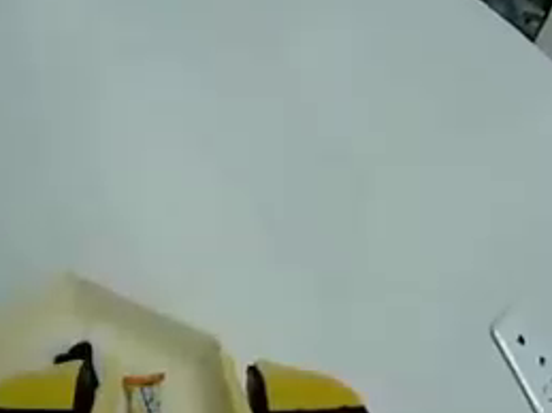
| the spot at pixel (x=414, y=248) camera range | 15.8 inches |
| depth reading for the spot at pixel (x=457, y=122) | 21.1 inches |
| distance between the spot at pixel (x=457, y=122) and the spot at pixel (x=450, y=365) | 12.5 inches |
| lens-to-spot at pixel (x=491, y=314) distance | 14.9 inches |
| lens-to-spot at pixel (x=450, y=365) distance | 13.4 inches |
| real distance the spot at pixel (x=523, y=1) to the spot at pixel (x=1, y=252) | 127.8 inches |
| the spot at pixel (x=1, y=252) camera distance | 11.9 inches |
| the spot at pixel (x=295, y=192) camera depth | 16.1 inches |
